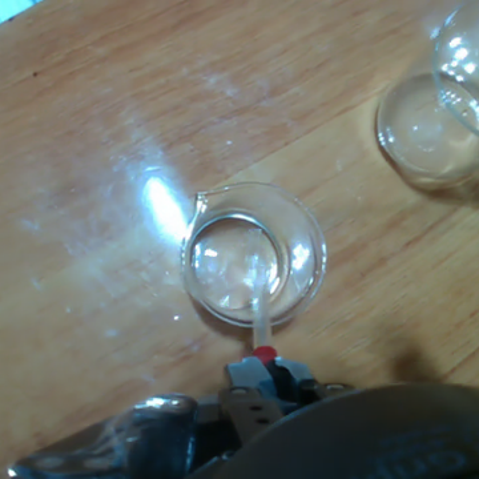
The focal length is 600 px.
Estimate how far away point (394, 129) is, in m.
0.39
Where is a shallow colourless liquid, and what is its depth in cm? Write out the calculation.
Location: (225, 248)
Opposite edges: (201, 289), (266, 236)
Size in the image = √((266 - 201)² + (289 - 236)²) = 84 px
Actual size ≈ 5.3 cm
Distance from the camera = focal length × actual size / size in the image = 600 × 5.3 / 84 = 37.9 cm
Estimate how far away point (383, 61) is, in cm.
39.4
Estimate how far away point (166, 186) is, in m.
0.39
